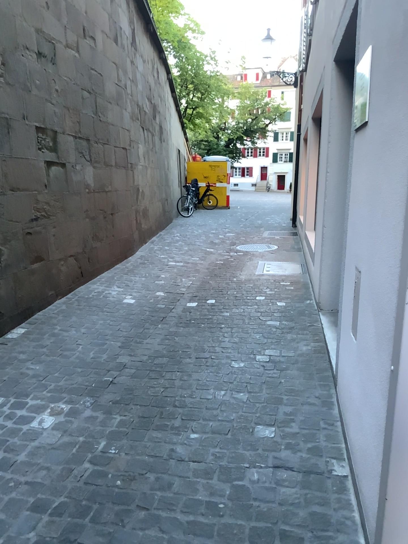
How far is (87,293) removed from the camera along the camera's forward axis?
466 cm

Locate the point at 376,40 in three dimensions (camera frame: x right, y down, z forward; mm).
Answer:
(596, -778, 1562)

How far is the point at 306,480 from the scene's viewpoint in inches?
73.8

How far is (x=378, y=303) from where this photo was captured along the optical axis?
1555 millimetres

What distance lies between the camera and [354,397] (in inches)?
72.9

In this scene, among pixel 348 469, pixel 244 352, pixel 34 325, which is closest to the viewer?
pixel 348 469

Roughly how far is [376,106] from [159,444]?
173cm

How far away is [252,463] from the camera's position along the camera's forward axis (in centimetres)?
199

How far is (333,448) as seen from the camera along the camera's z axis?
6.80 feet

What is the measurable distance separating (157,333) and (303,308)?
4.56 ft

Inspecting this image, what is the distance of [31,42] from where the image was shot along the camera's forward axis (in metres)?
4.07

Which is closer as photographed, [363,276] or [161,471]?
[363,276]

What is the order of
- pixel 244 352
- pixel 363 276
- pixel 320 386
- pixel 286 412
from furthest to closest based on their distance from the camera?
pixel 244 352 → pixel 320 386 → pixel 286 412 → pixel 363 276

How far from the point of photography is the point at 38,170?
161 inches

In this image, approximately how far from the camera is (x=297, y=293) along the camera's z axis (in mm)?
4586

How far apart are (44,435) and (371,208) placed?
186 cm

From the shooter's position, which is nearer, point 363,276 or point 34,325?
point 363,276

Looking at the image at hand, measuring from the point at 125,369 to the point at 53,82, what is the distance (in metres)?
3.05

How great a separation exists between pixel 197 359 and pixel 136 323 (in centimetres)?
92

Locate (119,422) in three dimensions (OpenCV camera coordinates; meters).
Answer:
(-0.44, 0.82, 2.36)

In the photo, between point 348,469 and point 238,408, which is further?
point 238,408

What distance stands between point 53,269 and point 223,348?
2.00m

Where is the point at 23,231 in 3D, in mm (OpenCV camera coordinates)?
(-1527, -292, 3850)
